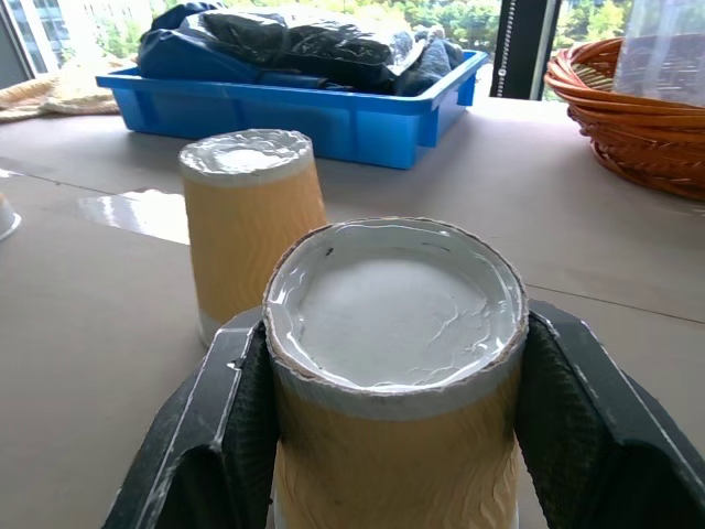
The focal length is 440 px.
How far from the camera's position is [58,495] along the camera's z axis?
0.140m

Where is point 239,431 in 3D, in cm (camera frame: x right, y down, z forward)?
(-1.6, 2.5, 6.5)

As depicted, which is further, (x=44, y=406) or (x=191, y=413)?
(x=44, y=406)

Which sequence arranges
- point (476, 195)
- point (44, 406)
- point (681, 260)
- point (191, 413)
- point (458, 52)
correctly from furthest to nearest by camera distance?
point (458, 52)
point (476, 195)
point (681, 260)
point (44, 406)
point (191, 413)

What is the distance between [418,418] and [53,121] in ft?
2.065

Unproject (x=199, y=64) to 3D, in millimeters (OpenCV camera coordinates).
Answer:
(-136, -187, 394)

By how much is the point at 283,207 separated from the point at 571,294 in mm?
151

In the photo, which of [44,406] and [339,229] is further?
[44,406]

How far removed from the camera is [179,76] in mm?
405

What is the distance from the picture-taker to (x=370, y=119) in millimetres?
329

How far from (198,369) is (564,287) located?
0.201 m

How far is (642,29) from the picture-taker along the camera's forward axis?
0.313m

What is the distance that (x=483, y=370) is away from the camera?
0.070 m

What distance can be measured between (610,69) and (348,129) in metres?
0.260

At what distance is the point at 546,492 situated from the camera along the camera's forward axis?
74 mm

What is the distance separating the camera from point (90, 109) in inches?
21.39

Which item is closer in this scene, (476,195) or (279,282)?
(279,282)

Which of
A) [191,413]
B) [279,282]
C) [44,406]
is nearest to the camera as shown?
[191,413]

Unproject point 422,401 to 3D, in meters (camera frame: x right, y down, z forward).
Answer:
(0.012, 0.021, 0.067)

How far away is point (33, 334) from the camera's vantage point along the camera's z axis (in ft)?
0.671

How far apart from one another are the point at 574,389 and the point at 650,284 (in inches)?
7.68

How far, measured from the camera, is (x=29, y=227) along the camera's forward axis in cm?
29.7

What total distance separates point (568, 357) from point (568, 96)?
0.953 ft
